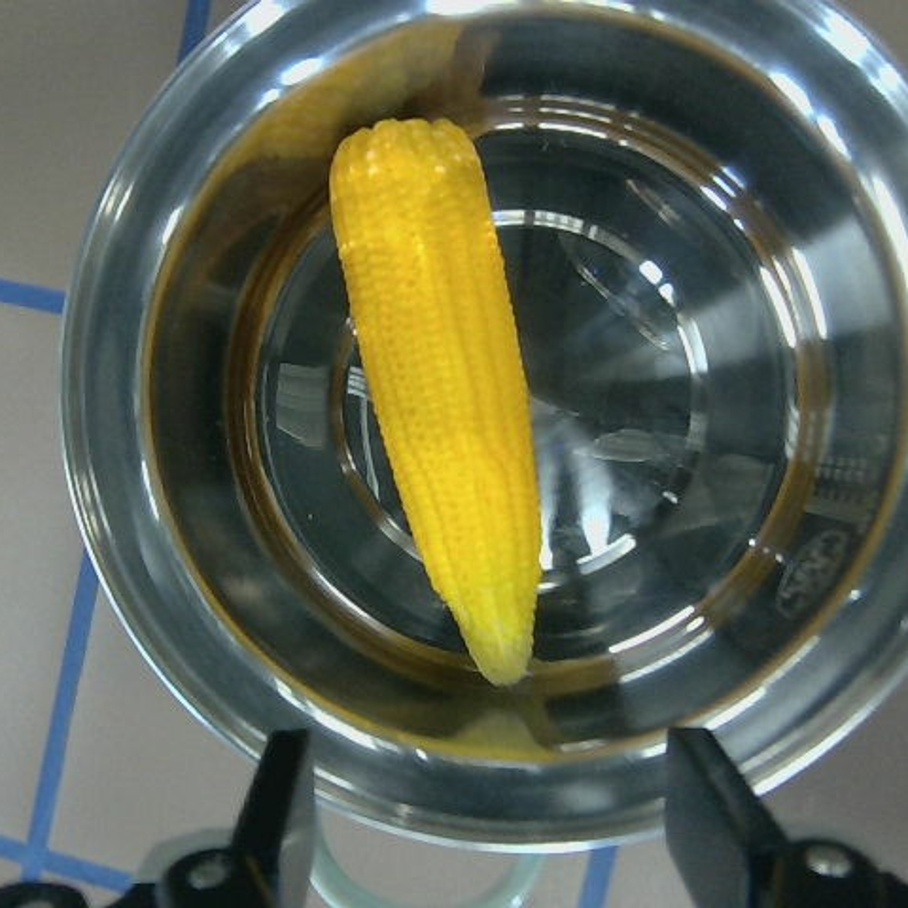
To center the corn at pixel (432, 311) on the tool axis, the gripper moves 0.8 cm left and 9.0 cm up.
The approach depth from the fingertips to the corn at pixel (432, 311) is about 10.4 cm.
